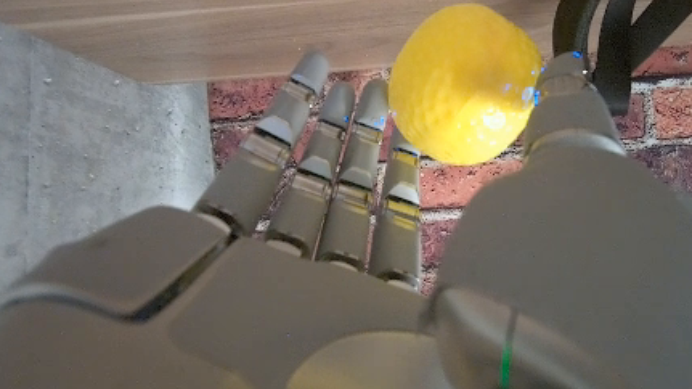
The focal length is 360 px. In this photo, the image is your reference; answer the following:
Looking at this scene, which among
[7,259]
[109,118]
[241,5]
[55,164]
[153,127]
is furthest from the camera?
[153,127]

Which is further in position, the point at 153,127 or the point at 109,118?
the point at 153,127

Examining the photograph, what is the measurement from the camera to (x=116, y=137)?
1.535ft

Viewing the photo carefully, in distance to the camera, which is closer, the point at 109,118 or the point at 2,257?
the point at 2,257

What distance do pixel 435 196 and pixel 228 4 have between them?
319mm

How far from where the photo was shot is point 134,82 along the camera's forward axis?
0.49 m

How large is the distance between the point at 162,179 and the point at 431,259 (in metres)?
0.40

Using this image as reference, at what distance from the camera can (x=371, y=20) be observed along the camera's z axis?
34.0 centimetres

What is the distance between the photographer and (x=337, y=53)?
1.362 feet

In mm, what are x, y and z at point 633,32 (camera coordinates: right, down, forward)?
(224, -116, 255)

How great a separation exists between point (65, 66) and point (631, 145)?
66.3 centimetres

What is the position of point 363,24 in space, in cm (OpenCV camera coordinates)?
(1.9, -15.7, 35.0)

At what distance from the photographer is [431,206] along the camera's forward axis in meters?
0.48

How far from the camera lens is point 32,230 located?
371 mm

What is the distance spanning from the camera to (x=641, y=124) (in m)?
0.42

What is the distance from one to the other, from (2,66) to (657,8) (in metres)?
0.55

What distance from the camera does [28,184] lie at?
366mm

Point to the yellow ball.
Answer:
(464, 82)
